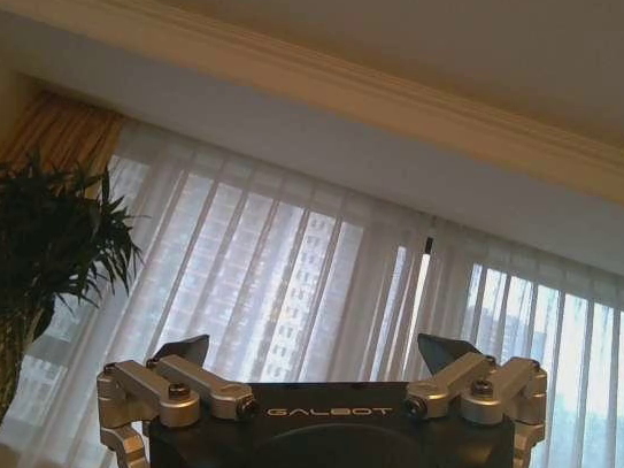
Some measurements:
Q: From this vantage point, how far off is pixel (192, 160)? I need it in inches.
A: About 107.6 in.
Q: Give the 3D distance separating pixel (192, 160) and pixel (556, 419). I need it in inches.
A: About 101.1 in.
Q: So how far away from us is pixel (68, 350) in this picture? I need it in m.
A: About 2.315 m.
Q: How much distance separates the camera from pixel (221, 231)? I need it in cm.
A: About 261.5 cm.
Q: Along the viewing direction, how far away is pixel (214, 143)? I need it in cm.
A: About 251.7 cm.
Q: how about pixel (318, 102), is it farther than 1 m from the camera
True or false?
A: True.
